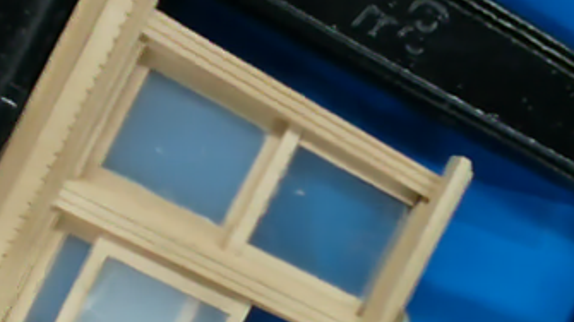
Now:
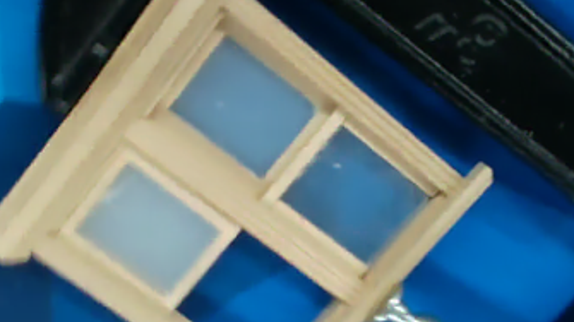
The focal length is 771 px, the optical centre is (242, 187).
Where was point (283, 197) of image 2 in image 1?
[251, 240]
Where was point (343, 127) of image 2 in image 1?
[300, 146]
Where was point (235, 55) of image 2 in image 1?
[165, 89]
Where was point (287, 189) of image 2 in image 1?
[253, 230]
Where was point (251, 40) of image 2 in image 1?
[180, 67]
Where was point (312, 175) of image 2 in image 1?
[278, 208]
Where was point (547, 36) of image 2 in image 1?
[489, 9]
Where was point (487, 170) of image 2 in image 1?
[464, 161]
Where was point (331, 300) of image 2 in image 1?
out of view
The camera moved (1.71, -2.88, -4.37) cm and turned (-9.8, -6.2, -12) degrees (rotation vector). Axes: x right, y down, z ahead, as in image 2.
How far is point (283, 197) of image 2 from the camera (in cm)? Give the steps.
In image 1: (251, 240)
Lens distortion: small
With the camera's turn undone = (251, 240) rotated by (9.8, 6.2, 12) degrees = (337, 118)
Parallax in y = 118 − 197 = -79 px
Pixels from centre = 118 − 187 = -69 px
Depth = (focal length × move down − pixels from centre × move ahead) / parallax = (771 × (-2.88) − (-69) × (-4.37)) / (-79) = (-2220.48 − 301.53) / (-79) = -2522.01 / (-79) = 31.9 cm
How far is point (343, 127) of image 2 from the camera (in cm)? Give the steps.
In image 1: (300, 146)
Lens distortion: small
With the camera's turn undone = (300, 146) rotated by (9.8, 6.2, 12) degrees = (409, 33)
Parallax in y = 33 − 127 = -94 px
Pixels from centre = 33 − 187 = -154 px
Depth = (focal length × move down − pixels from centre × move ahead) / parallax = (771 × (-2.88) − (-154) × (-4.37)) / (-94) = (-2220.48 − 672.98) / (-94) = -2893.46 / (-94) = 30.8 cm
